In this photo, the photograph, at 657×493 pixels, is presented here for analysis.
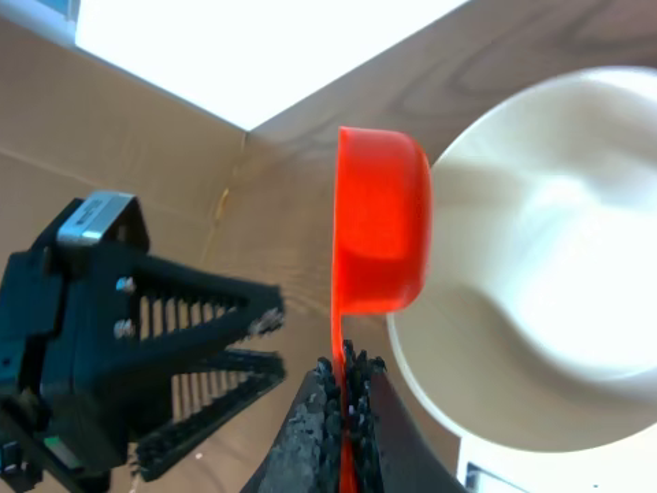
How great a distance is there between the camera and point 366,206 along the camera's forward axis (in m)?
0.10

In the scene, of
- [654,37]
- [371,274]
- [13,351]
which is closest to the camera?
[371,274]

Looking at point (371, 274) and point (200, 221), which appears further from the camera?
point (200, 221)

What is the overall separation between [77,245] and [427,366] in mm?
173

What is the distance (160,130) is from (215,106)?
0.377 ft

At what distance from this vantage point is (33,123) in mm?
744

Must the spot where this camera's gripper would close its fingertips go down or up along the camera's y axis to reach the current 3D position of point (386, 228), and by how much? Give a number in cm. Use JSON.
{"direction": "up", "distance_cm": 3.8}

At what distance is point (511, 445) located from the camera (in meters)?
0.17

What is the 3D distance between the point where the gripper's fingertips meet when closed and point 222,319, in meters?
0.09

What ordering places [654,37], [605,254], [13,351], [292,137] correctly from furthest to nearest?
[292,137], [654,37], [605,254], [13,351]

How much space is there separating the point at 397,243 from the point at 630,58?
292mm

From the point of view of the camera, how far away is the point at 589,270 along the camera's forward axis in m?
0.22

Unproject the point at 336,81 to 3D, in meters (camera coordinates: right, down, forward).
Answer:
(0.012, -0.245, 0.657)

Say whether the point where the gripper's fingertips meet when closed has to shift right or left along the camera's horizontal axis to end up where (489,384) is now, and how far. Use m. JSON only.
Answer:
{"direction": "right", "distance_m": 0.082}

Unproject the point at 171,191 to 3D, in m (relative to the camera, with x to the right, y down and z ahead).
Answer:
(-0.307, -0.109, 0.873)

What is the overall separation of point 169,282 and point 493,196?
181 millimetres

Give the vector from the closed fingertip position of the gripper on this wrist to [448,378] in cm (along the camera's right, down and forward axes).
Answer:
(5.9, 3.2, 12.9)

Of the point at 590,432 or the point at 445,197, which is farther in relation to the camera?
the point at 445,197

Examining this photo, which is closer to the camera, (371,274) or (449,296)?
(371,274)

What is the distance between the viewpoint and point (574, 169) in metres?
0.23

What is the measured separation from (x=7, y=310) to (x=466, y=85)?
1.293ft

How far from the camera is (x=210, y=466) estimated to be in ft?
1.94

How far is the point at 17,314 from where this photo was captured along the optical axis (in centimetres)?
15.1

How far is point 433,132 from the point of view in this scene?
431 mm

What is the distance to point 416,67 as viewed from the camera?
49.1cm

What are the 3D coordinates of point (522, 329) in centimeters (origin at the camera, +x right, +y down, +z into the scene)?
(10.9, 4.6, 24.7)

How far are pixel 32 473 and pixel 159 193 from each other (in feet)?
2.49
